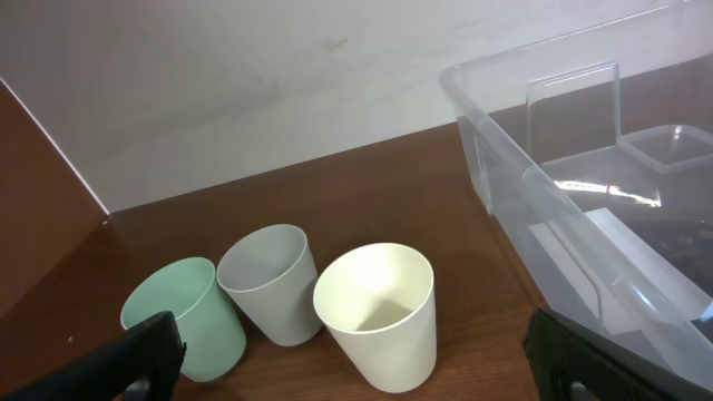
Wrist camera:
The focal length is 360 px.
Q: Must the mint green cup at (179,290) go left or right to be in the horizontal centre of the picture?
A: right
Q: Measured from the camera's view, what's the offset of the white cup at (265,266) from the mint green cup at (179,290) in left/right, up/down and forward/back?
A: 76 mm right; 20 mm up; 7 mm forward
